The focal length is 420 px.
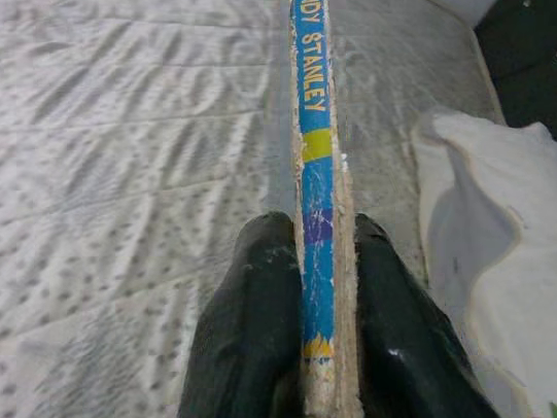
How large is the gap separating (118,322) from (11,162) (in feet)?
0.631

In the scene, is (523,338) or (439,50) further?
(439,50)

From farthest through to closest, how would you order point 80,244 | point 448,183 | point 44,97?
point 448,183, point 44,97, point 80,244

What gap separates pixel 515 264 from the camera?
45.4 centimetres

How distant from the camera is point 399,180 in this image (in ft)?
2.202

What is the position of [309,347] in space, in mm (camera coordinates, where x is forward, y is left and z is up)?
(63, -5, -21)

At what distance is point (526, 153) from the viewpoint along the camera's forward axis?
1.904 feet

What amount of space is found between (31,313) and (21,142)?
0.597 feet

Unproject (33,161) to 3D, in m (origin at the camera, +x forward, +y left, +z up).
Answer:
(0.417, 0.244, 0.048)

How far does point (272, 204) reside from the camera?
0.520m

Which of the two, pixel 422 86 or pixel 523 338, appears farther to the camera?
pixel 422 86

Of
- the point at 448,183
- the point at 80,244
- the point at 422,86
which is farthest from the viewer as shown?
the point at 422,86

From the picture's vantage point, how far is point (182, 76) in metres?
0.583

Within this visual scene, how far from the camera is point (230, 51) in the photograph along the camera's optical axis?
2.185 ft

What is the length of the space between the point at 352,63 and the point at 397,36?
0.255 m

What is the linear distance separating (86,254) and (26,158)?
0.122m

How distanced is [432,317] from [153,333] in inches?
13.80

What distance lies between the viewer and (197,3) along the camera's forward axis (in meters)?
0.706

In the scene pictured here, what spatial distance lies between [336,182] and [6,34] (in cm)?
57.1

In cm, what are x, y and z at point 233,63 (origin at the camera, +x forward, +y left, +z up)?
(65.4, 7.2, 22.8)

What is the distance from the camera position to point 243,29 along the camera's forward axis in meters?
0.721

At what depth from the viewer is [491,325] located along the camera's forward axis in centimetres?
43.0

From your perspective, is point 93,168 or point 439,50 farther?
point 439,50
